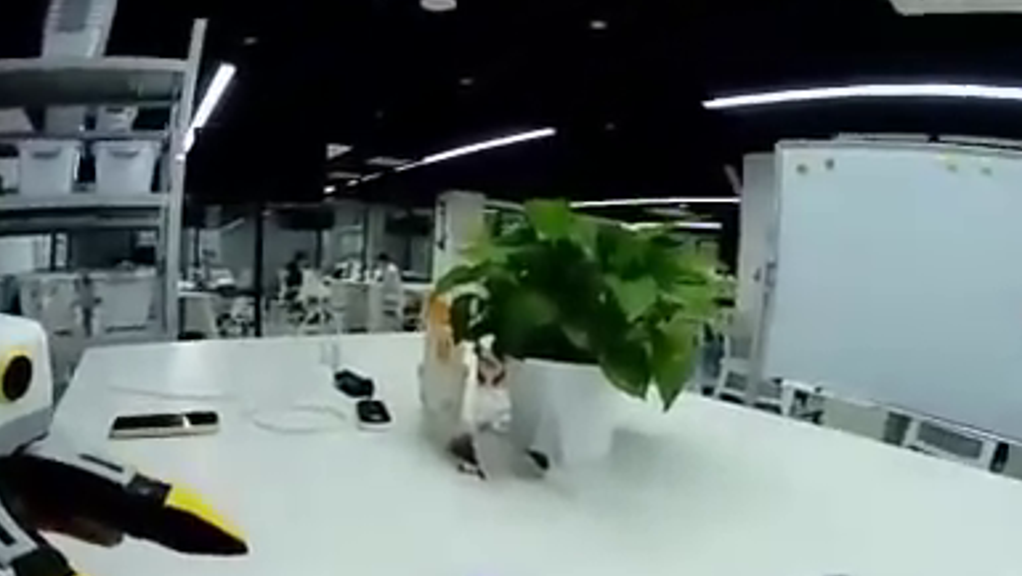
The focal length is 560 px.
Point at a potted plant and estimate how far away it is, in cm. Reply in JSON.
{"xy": [587, 303], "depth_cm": 62.4}
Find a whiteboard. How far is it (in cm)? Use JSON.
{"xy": [919, 250], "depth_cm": 90.7}
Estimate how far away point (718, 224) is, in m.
4.67
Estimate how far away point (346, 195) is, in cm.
558.4
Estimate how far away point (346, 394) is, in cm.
103.3
